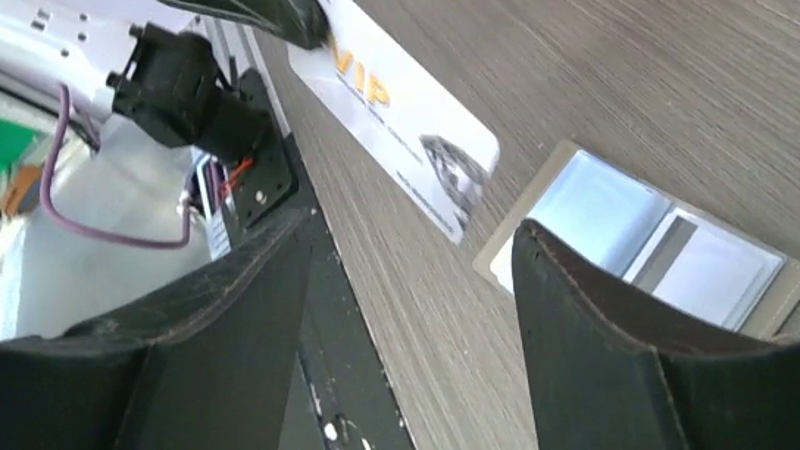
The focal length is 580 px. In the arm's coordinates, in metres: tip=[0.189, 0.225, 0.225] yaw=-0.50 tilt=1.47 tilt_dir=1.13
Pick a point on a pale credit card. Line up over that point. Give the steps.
Pale credit card: pixel (399, 112)
Going straight down, the gripper lands at: (636, 376)
Error right in the image: about 0.003 m
Error up in the image: about 0.028 m
Image right, in the arm's axes = (cos(yaw), sin(yaw)) = (cos(-0.50), sin(-0.50)) = (0.878, -0.479)
Image up, in the arm's axes = (-sin(yaw), cos(yaw)) = (0.479, 0.878)
Move = error right * image right + error up * image up = 0.003 * (0.878, -0.479) + 0.028 * (0.479, 0.878) = (0.016, 0.023) m
Target = tip + move = (0.189, 0.225) + (0.016, 0.023) = (0.205, 0.248) m
Distance to move = sqrt(0.016^2 + 0.023^2) = 0.028 m
Lined up already (within 0.02 m)? 0.028 >= 0.02, so no
